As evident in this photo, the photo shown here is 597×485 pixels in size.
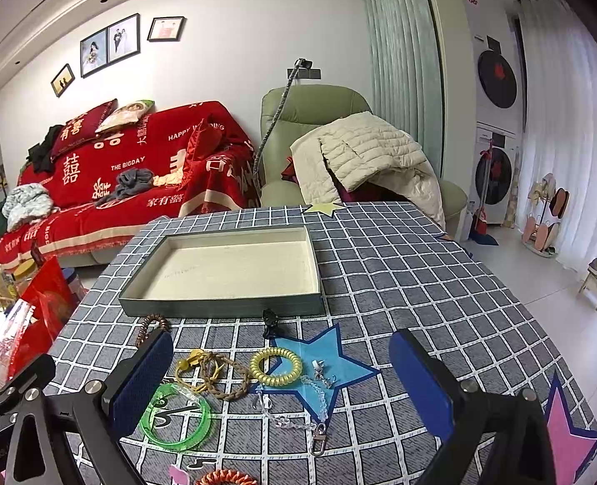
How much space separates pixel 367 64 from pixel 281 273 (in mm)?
2071

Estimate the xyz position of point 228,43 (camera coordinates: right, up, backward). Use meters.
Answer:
(-0.509, 1.586, -1.510)

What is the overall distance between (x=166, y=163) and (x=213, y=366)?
168.7cm

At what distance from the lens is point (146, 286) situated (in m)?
0.378

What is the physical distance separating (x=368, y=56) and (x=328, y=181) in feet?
5.248

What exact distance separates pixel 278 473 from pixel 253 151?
1841mm

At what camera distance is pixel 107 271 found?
42.3 centimetres

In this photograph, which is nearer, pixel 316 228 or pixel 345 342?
pixel 345 342

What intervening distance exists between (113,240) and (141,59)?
1.600 meters

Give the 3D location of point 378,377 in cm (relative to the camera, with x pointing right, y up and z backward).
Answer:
(8.6, -14.0, -23.4)

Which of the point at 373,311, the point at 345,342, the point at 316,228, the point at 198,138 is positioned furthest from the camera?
the point at 198,138

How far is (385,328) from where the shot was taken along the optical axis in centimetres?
29.8

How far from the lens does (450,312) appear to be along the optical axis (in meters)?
0.310

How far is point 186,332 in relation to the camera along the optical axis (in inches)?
11.72

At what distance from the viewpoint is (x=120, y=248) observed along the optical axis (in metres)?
1.206

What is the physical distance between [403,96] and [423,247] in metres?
1.356

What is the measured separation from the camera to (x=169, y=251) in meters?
0.485

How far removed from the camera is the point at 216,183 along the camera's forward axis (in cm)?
109.3

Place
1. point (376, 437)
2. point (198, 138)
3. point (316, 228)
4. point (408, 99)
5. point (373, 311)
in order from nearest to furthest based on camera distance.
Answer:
point (376, 437)
point (373, 311)
point (316, 228)
point (198, 138)
point (408, 99)

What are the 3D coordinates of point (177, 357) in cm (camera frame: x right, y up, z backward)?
(-14.4, -13.7, -25.9)

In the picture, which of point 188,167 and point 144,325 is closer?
point 144,325

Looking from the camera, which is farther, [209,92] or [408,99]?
[209,92]

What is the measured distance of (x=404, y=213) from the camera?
63.6 cm
